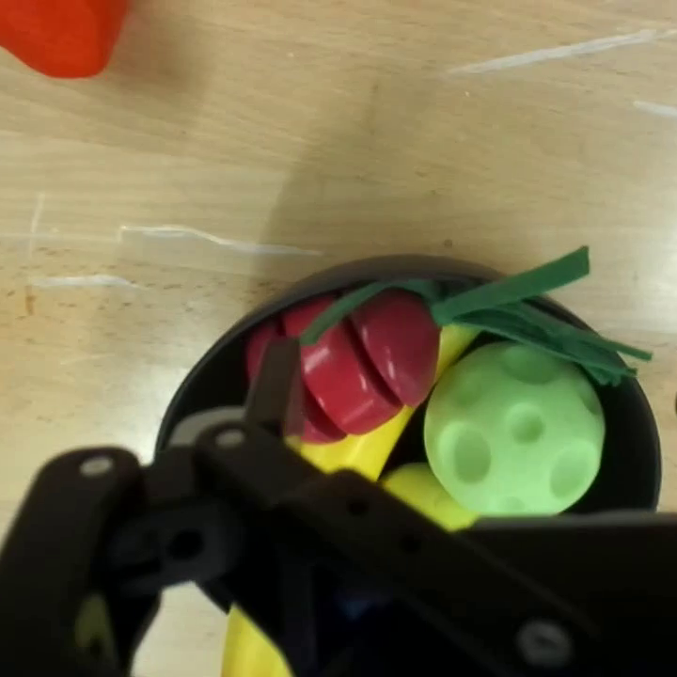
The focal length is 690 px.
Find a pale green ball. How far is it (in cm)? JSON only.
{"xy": [519, 427], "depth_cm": 21.7}
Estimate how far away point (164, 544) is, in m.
0.102
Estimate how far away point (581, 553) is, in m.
0.088
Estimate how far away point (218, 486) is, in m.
0.107
